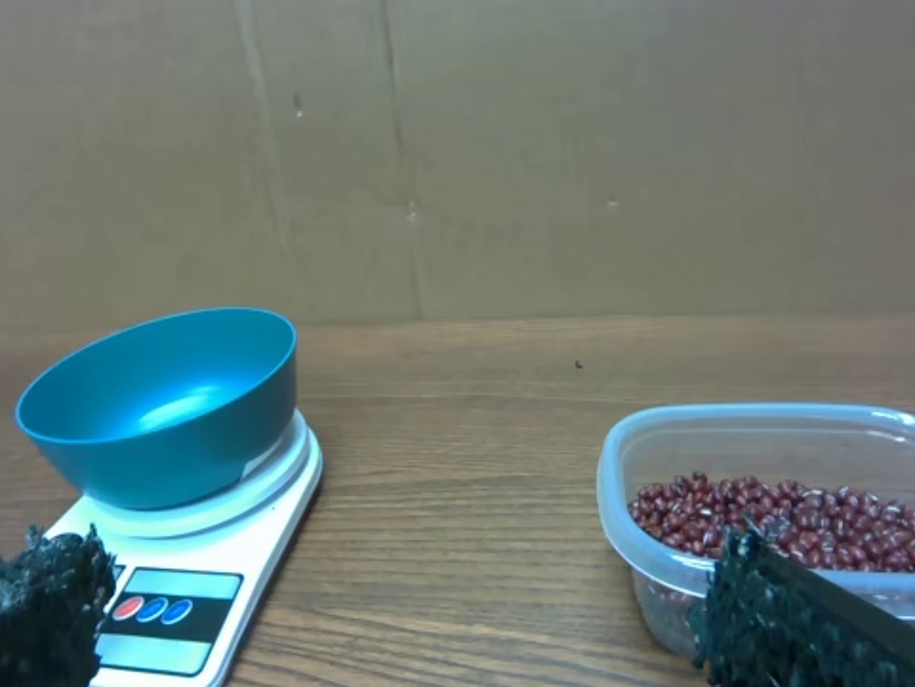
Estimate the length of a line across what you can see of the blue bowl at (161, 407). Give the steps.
Physical size ≈ 13.7 cm
Opposite edges: (46, 455), (293, 367)
Apparent size = √((293 − 46)² + (455 − 367)²) = 262 px
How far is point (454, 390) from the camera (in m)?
0.51
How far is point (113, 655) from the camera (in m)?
0.29
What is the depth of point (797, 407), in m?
0.31
